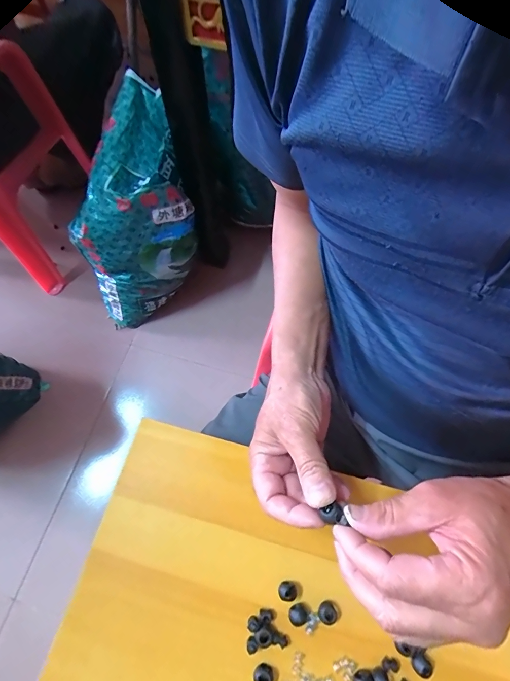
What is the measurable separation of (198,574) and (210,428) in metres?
0.150

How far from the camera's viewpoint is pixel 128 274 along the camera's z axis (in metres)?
0.765

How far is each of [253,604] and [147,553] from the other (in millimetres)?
105

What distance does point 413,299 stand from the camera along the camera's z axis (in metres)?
0.238

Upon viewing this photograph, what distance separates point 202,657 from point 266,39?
0.442 metres

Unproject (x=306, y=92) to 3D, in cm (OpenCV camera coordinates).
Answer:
(2.9, -13.9, 18.4)

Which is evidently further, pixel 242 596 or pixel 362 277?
pixel 242 596

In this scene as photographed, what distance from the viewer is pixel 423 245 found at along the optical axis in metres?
0.201

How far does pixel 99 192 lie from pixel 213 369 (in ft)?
1.514

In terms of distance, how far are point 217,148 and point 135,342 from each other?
1.762ft

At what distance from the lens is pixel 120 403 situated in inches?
32.57

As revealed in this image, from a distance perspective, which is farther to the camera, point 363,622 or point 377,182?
point 363,622

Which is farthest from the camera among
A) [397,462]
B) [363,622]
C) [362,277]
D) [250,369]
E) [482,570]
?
[250,369]

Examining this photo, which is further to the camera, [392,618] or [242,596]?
[242,596]

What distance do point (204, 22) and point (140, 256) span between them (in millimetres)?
417

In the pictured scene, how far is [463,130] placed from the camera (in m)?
0.146

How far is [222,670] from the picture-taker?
0.269m

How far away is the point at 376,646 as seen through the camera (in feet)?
0.907

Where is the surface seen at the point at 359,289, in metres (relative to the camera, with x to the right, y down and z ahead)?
(0.094, -0.046, 0.297)

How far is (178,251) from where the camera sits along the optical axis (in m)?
0.760

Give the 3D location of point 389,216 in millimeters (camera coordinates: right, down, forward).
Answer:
(83, -76, 202)

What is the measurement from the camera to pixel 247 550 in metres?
0.305

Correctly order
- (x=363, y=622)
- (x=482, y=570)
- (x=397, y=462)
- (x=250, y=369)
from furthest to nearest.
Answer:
(x=250, y=369), (x=397, y=462), (x=363, y=622), (x=482, y=570)
